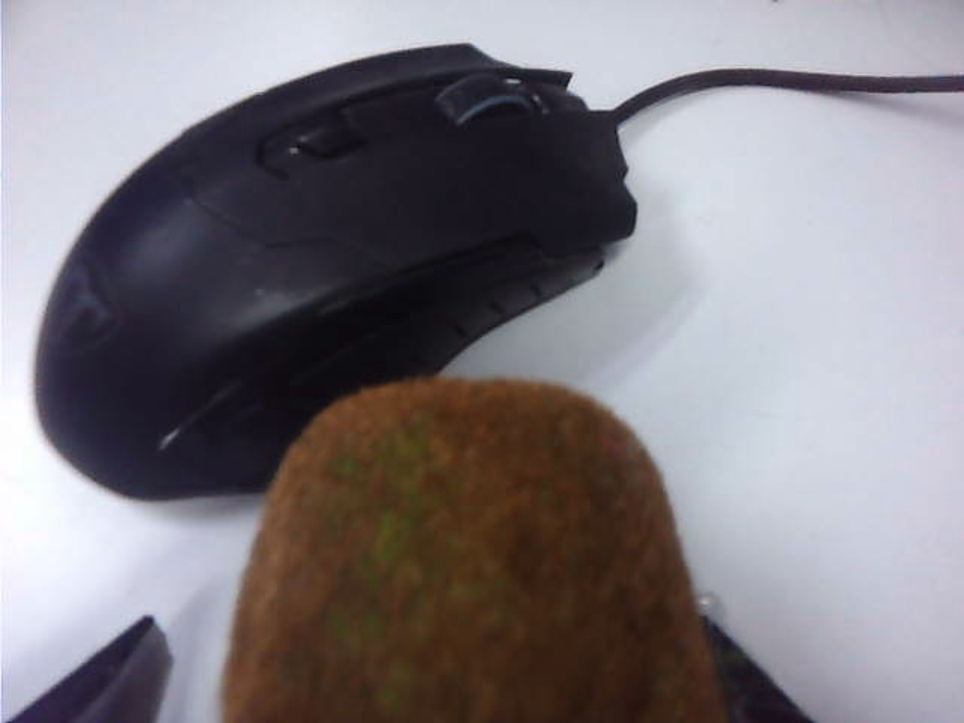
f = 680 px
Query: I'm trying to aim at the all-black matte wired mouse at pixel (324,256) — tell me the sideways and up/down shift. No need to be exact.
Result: Left 0.02 m; up 0.04 m
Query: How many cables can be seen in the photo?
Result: One
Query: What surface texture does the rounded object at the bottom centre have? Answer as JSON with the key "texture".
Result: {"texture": "fuzzy"}
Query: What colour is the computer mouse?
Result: Black
